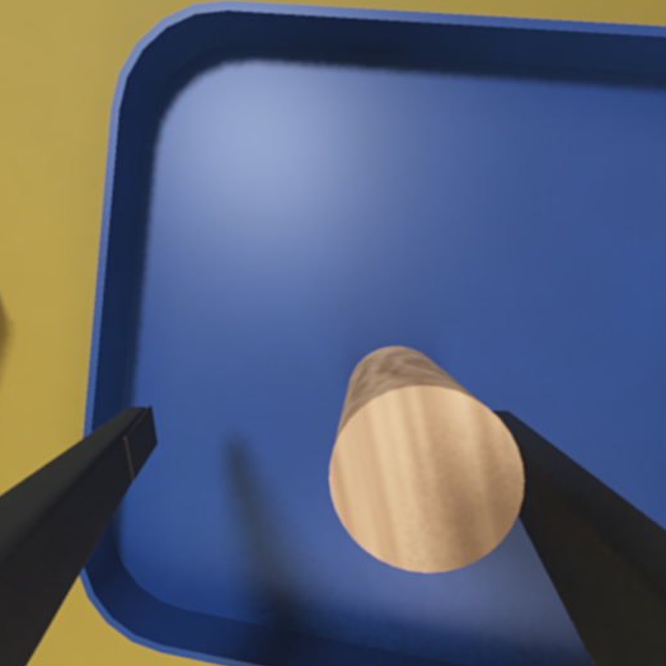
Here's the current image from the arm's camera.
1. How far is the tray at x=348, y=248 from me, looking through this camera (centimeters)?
15.2 centimeters
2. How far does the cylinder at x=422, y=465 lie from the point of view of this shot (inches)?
3.1 inches
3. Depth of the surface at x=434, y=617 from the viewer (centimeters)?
15.9 centimeters
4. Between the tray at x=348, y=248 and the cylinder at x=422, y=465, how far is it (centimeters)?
9.4 centimeters
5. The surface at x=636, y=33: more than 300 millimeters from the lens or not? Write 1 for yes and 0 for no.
0
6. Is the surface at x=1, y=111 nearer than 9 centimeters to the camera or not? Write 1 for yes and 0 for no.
0
